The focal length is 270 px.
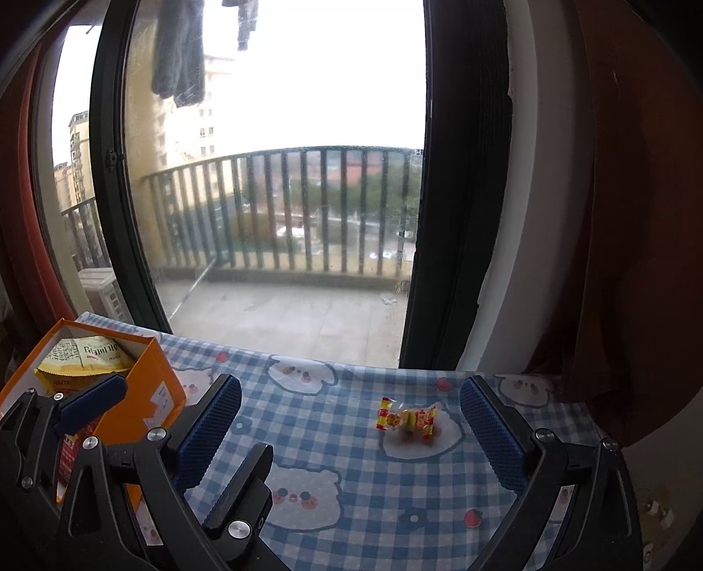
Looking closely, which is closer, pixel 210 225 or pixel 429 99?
pixel 429 99

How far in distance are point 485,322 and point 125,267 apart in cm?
83.8

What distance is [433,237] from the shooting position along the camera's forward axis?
1.436 feet

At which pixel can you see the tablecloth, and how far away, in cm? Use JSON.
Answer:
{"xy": [334, 421], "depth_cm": 30.7}

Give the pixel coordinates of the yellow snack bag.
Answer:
(83, 358)

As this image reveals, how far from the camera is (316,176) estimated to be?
453 mm

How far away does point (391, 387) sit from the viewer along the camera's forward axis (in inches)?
13.81

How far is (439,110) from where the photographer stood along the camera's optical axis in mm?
324

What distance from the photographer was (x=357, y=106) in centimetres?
37.1

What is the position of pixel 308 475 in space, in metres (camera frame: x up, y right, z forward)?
(-0.187, -0.045, 0.245)

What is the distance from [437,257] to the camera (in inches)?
17.80

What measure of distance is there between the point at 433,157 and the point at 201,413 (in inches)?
17.18

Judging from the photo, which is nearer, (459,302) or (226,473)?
(226,473)

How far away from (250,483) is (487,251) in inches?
16.70

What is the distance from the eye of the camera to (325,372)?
1.229 feet

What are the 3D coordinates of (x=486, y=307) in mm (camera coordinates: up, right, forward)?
(-11, 224, 406)

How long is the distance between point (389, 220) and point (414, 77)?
27.3 cm

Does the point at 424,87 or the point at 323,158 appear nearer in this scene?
the point at 424,87

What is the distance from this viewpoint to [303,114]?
1.271 feet

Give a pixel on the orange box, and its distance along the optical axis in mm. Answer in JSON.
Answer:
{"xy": [149, 391], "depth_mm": 229}
